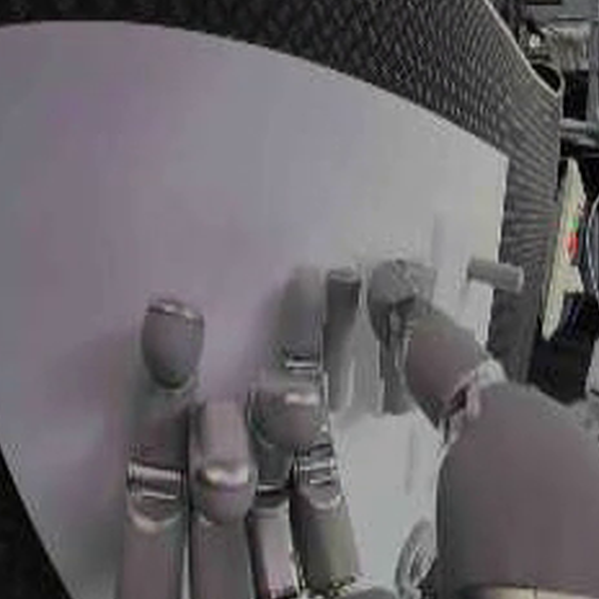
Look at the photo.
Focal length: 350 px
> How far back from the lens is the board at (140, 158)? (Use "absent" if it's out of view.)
9.4 cm
